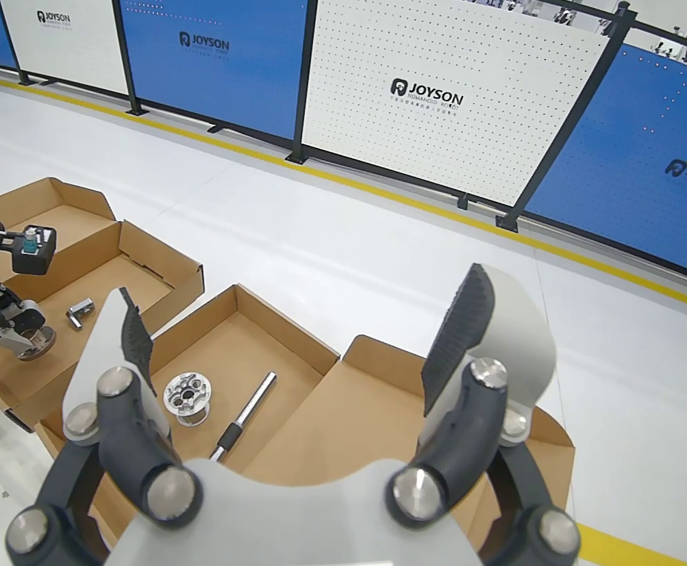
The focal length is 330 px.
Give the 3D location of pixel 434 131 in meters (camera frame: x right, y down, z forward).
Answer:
(0.419, -0.699, 1.524)

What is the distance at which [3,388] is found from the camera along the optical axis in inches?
15.76

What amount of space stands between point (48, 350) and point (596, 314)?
5.673 ft

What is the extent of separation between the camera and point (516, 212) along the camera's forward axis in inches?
64.68

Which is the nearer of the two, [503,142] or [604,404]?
[604,404]

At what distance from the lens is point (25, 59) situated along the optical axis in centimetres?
190.5

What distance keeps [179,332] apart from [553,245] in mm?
1744

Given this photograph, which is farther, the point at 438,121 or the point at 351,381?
the point at 438,121

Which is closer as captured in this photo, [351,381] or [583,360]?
[351,381]

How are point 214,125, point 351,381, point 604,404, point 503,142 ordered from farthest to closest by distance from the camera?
point 214,125
point 503,142
point 604,404
point 351,381

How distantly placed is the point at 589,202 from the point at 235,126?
1.834 meters

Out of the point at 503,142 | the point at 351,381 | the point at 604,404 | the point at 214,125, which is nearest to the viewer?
the point at 351,381

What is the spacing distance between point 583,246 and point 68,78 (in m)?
3.276

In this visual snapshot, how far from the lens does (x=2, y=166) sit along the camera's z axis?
1.291 metres

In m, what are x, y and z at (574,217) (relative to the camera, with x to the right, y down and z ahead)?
(1.070, -0.302, 1.604)

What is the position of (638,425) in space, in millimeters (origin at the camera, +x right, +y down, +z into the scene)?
(925, 450, 1126)

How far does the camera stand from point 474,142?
1.507 meters

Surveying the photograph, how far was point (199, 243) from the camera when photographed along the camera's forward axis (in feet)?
3.986

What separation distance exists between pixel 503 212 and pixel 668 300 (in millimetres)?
819

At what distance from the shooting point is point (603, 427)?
1.096 m

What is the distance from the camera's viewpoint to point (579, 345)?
1.292 metres

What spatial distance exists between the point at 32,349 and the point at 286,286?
0.777 metres

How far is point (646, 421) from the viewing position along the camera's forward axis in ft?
3.742
